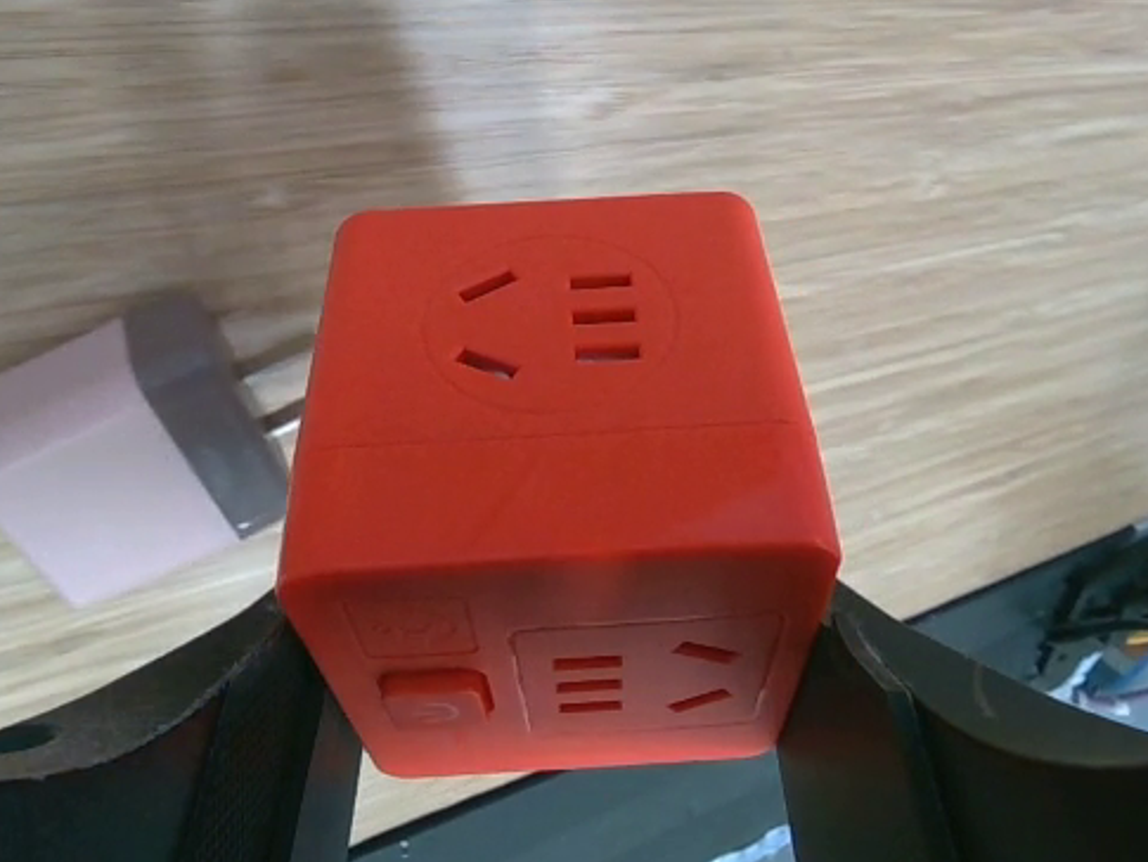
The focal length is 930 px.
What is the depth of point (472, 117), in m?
0.176
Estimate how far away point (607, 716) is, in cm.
11.9
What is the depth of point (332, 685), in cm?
11.0
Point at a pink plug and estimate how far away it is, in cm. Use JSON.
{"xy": [84, 448], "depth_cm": 14.7}
